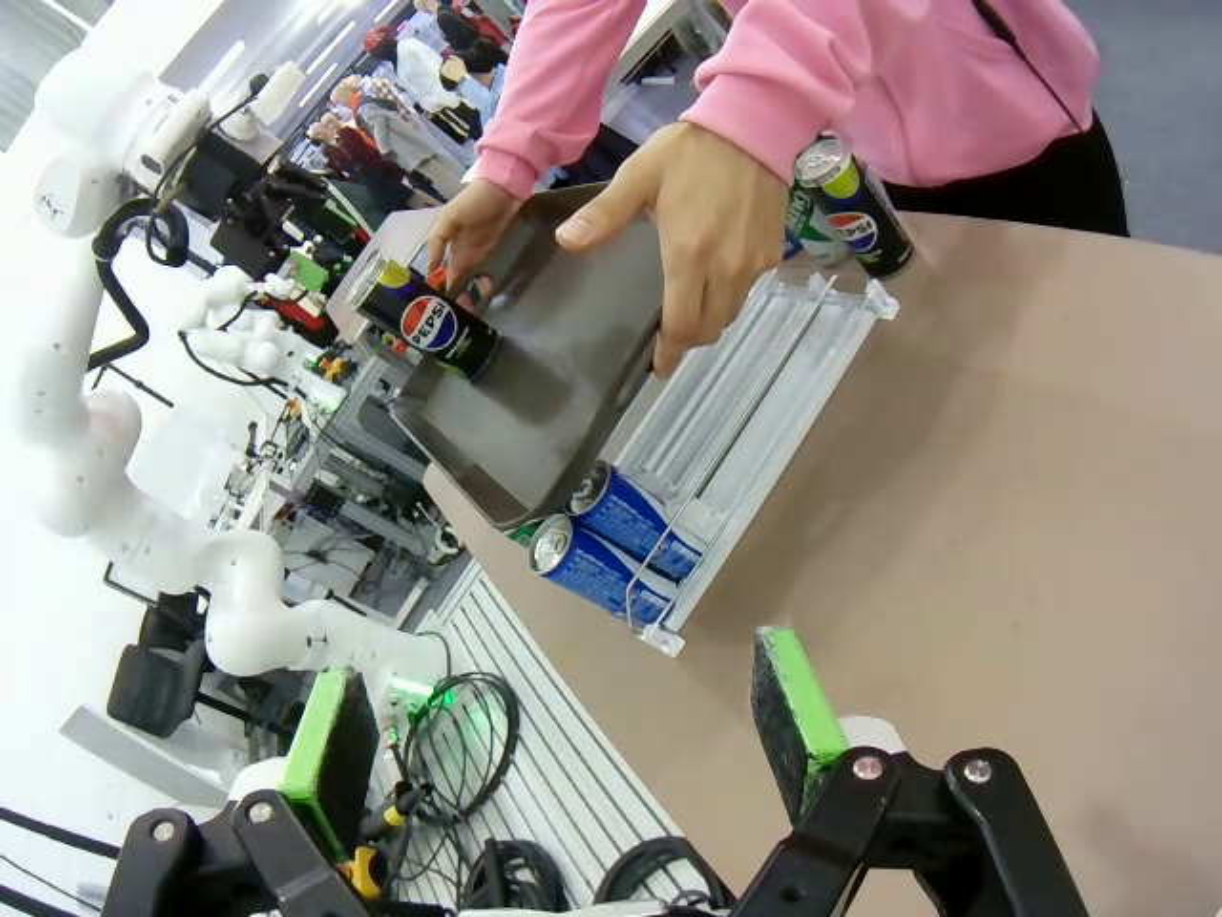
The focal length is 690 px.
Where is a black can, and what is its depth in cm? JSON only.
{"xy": [863, 218], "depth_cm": 56.7}
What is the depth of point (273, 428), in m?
2.81
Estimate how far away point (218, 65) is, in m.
3.52
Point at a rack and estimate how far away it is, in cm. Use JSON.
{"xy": [718, 438], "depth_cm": 67.4}
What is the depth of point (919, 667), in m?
0.42
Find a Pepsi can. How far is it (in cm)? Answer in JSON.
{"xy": [608, 505], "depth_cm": 53.5}
